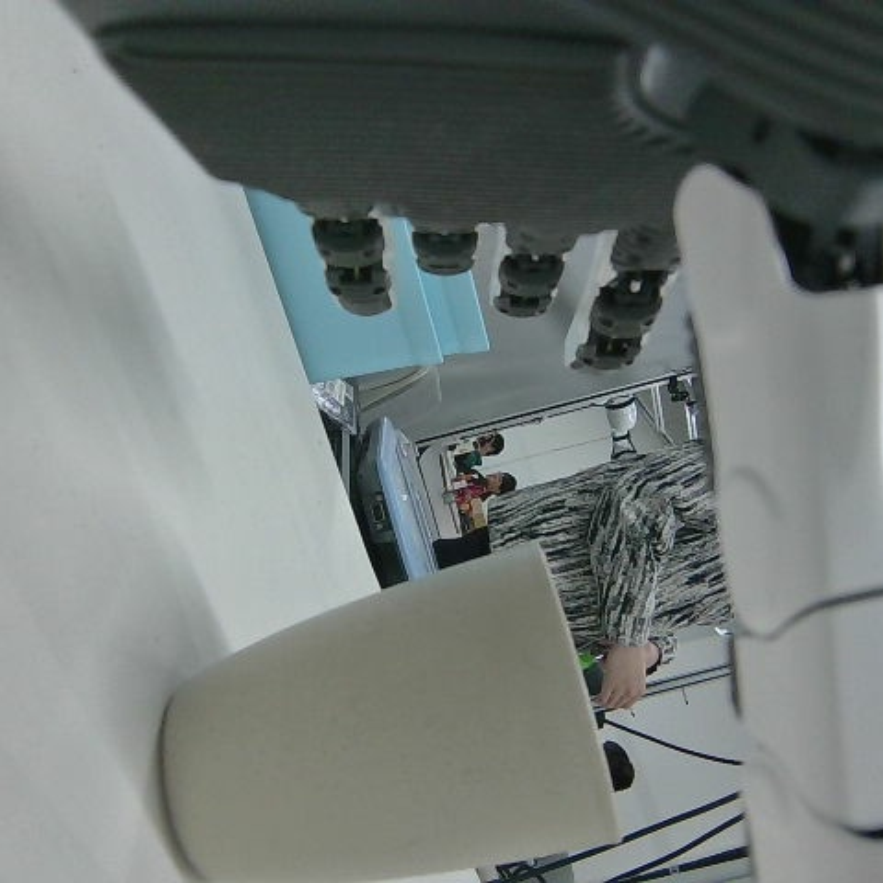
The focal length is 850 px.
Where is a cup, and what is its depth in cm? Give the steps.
Location: (405, 756)
Edge pixels: (164, 801), (585, 688)
Size in pixels = √((585 - 164)² + (801 - 688)²) = 436 px
Real size ≈ 9.9 cm
Depth = focal length × real size / size in pixels = 850 × 9.9 / 436 = 19.3 cm
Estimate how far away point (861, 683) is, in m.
0.09
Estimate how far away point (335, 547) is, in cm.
47.6
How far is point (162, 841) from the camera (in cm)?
19.0
